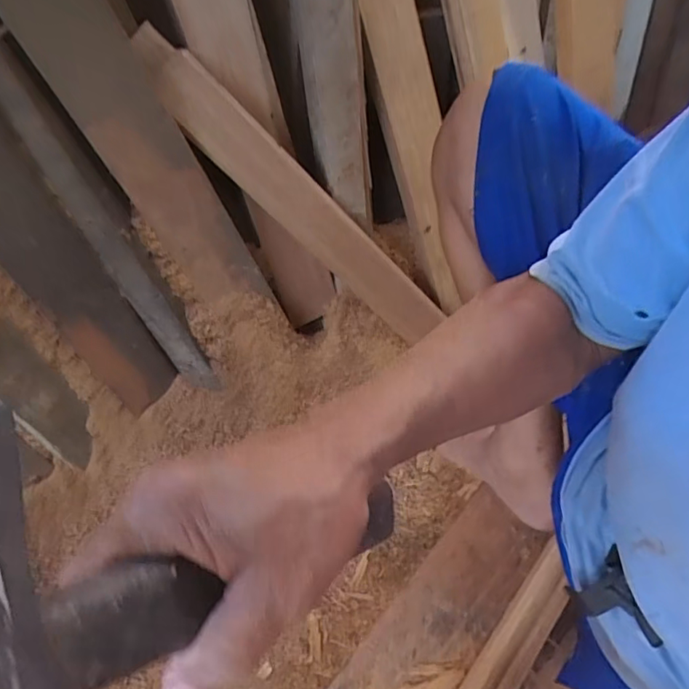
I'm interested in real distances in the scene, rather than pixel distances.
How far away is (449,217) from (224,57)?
15.56 inches

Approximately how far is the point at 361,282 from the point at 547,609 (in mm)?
611

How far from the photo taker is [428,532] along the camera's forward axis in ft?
3.18

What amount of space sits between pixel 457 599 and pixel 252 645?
0.48m

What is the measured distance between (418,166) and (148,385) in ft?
2.00

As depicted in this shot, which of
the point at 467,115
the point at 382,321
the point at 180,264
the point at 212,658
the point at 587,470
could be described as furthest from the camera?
the point at 382,321

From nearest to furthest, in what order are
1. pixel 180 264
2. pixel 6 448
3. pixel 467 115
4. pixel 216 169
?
pixel 6 448 < pixel 467 115 < pixel 216 169 < pixel 180 264

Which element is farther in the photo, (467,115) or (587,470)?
(467,115)

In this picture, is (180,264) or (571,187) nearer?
(571,187)

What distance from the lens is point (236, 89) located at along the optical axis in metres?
0.76

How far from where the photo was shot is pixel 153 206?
32.75 inches

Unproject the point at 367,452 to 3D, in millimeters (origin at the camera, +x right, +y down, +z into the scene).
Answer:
(10, 47, 241)

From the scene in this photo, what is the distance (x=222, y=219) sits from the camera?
0.89 meters

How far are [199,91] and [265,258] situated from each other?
0.31 meters

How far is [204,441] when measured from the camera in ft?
3.44

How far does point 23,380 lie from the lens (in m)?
0.86

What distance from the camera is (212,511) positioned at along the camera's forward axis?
0.667 ft

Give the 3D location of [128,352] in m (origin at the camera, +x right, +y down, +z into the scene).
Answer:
(-0.369, 0.015, 0.943)

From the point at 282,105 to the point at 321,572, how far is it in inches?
29.37

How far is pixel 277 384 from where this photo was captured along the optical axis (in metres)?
1.07

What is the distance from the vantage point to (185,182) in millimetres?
820

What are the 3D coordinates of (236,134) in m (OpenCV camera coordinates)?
(-0.150, -0.289, 0.785)

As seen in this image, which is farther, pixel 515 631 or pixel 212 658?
pixel 515 631
